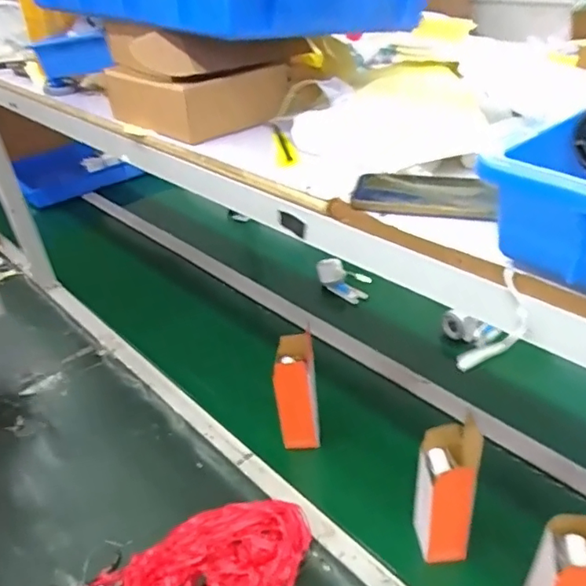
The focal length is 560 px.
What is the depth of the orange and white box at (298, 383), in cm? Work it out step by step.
Endpoints: (290, 334), (299, 449)
Real size ≈ 19.8 cm
Size in pixels = √((299 − 290)² + (449 − 334)²) = 115 px
Distance from the camera = focal length × real size ÷ size in pixels = 560 × 19.8 ÷ 115 = 96.4 cm
